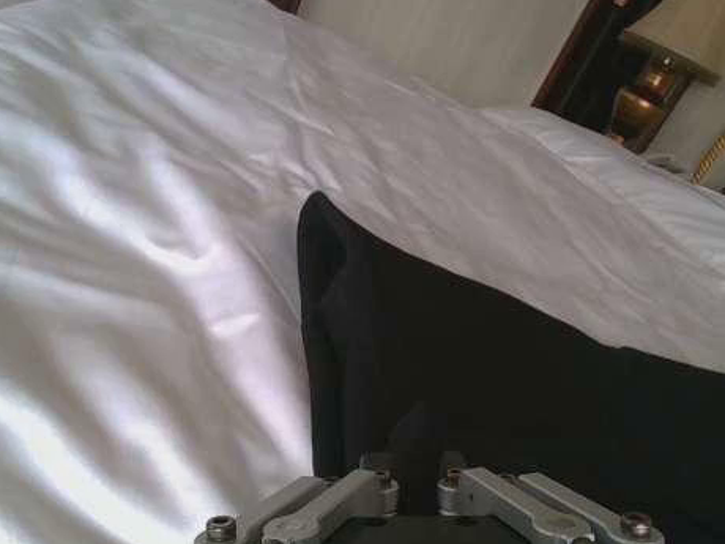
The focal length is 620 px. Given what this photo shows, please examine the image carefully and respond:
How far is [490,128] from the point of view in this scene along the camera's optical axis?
4.136 feet

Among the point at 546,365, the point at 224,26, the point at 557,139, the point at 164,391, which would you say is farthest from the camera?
the point at 557,139

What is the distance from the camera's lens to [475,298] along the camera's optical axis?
0.408 meters

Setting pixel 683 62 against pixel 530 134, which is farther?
pixel 683 62

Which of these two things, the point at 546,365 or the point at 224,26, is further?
the point at 224,26

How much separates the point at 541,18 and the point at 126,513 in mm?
3904

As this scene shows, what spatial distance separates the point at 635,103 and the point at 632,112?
1.52 inches

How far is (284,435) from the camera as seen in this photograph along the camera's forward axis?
248 millimetres

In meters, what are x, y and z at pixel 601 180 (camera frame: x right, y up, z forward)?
(0.524, 0.199, 1.372)

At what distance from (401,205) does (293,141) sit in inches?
4.51

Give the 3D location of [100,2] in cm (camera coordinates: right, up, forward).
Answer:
(-31.6, 32.4, 78.1)

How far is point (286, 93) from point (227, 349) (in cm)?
49.1

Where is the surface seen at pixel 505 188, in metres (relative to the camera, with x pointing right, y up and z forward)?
(0.189, 0.109, 0.832)

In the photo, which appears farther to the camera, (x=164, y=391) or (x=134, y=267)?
(x=134, y=267)

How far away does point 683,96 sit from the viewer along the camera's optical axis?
106.53 inches

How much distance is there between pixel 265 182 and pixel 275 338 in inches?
7.66

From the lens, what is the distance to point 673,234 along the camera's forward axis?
1.171 meters

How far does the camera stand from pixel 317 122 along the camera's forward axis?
0.662m

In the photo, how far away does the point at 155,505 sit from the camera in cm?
19.6

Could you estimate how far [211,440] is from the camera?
229mm

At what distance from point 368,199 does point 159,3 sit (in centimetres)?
60.4

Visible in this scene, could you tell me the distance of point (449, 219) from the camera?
0.629m

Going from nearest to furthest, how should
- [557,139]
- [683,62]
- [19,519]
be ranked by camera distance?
1. [19,519]
2. [557,139]
3. [683,62]
